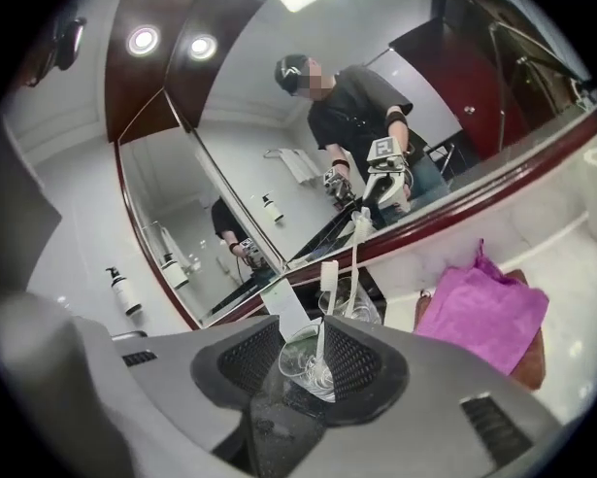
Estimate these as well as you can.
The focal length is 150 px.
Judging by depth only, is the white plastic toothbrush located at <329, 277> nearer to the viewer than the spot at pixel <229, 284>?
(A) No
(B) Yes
(B) Yes

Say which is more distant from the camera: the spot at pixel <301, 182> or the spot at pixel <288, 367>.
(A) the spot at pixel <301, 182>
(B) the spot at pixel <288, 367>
(A) the spot at pixel <301, 182>

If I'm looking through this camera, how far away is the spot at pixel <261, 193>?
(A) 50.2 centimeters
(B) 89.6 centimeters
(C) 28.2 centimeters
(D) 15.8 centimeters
(B) 89.6 centimeters

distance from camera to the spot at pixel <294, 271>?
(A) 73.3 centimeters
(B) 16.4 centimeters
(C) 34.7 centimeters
(C) 34.7 centimeters

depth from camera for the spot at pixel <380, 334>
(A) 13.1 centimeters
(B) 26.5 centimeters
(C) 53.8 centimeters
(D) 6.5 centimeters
(D) 6.5 centimeters

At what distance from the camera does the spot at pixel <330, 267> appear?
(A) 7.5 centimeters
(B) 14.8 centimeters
(B) 14.8 centimeters

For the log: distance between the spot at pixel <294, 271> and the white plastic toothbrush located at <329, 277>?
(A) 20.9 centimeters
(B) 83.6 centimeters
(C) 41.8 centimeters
(A) 20.9 centimeters

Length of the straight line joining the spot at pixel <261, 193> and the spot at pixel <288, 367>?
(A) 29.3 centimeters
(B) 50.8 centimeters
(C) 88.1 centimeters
(C) 88.1 centimeters

